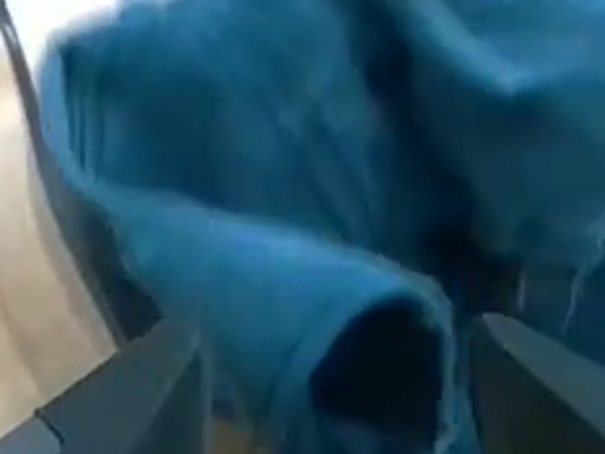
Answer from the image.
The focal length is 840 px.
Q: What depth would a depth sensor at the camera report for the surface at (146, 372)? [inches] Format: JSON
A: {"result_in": 3.3}
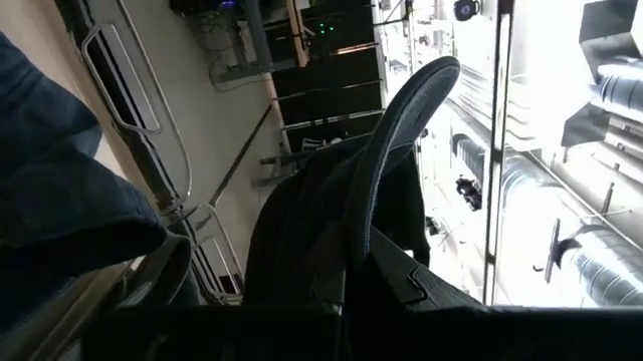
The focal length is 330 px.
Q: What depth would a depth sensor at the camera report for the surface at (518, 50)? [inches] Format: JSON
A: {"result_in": 102.9}
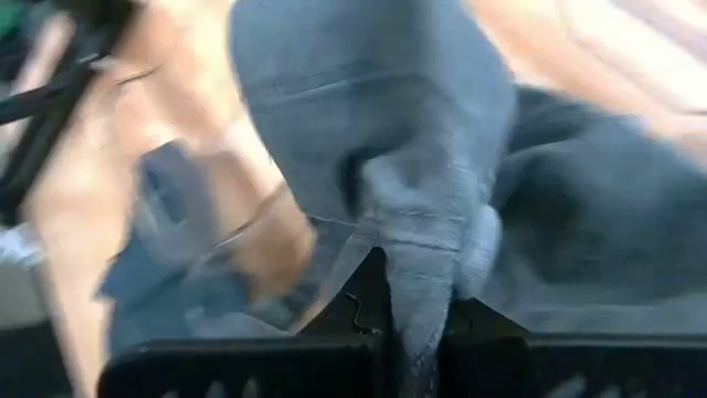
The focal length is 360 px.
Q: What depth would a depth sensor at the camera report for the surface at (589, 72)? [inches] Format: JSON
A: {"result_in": 8.6}
